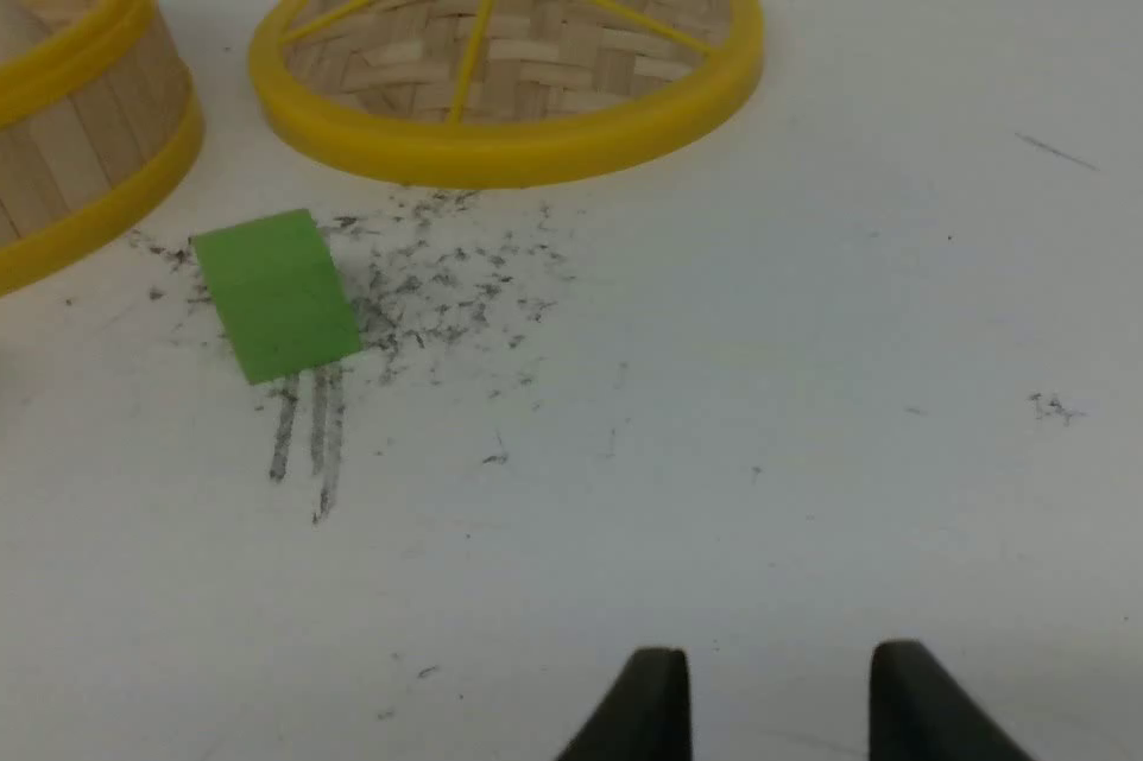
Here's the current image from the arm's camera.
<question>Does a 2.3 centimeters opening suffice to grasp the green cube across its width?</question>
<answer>Nope.</answer>
